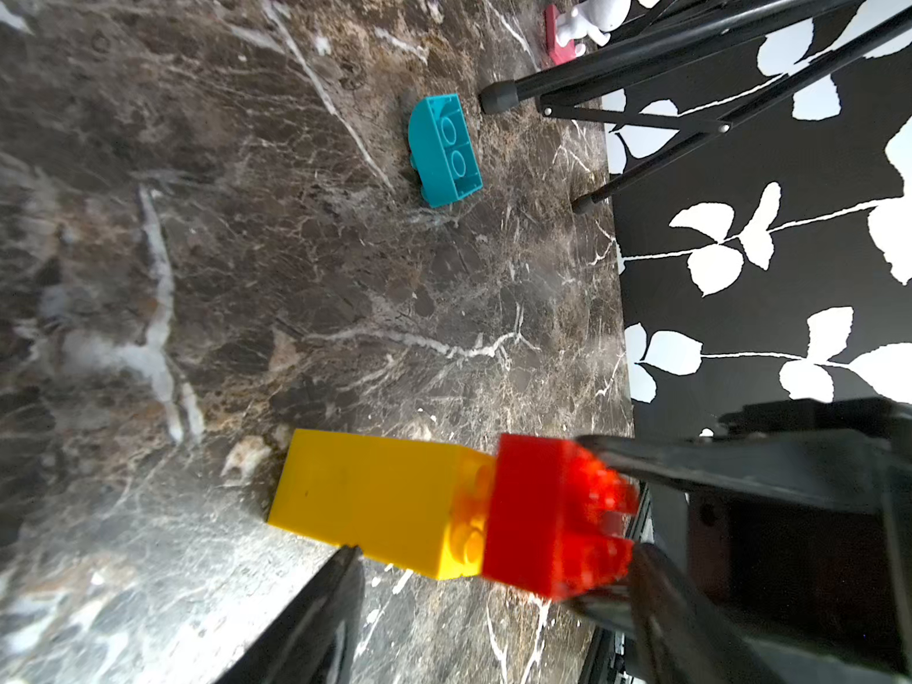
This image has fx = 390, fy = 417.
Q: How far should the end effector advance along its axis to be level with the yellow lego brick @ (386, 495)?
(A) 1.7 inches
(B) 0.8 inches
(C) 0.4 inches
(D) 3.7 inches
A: B
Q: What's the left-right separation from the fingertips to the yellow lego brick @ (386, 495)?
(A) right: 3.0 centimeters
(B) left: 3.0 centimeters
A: B
